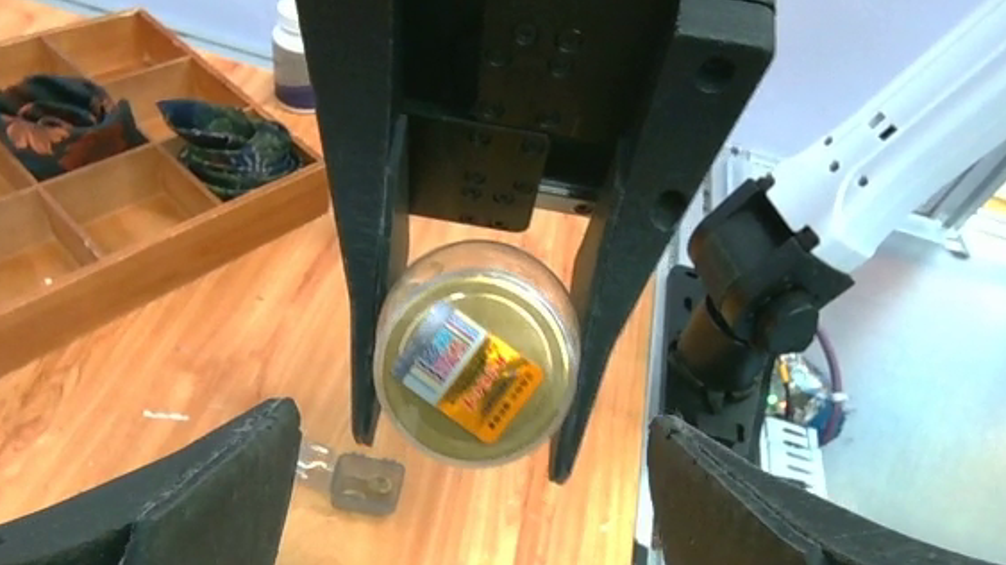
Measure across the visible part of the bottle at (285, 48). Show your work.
Actual size ≈ 8.6 cm
Edges: (276, 6), (298, 109)
Apparent size = √((298 − 276)² + (109 − 6)²) = 105 px
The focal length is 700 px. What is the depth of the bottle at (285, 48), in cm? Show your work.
Distance from the camera = focal length × actual size ÷ apparent size = 700 × 8.6 ÷ 105 = 57.3 cm
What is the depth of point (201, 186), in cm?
47.9
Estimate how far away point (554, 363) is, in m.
0.137
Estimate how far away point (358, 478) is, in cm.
39.9
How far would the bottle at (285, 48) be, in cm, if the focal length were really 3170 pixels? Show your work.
Distance from the camera = focal length × actual size ÷ apparent size = 3170 × 8.6 ÷ 105 = 259.6 cm
